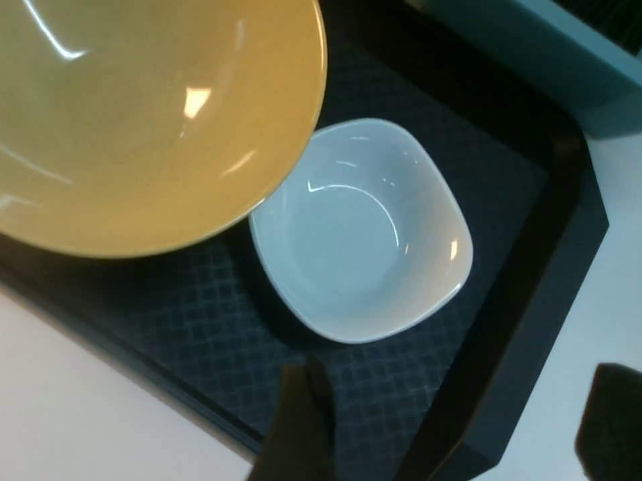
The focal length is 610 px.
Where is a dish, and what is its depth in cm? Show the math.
Location: (364, 241)
Opposite edges: (274, 285), (444, 180)
Size in pixels = sqrt((444 - 274)^2 + (285 - 180)^2) = 200 px
Actual size ≈ 13.0 cm
Distance from the camera = focal length * actual size / size in pixels = 610 * 13.0 / 200 = 39.6 cm
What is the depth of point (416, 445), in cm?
36.3
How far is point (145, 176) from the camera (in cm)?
35.8
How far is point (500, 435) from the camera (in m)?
0.350
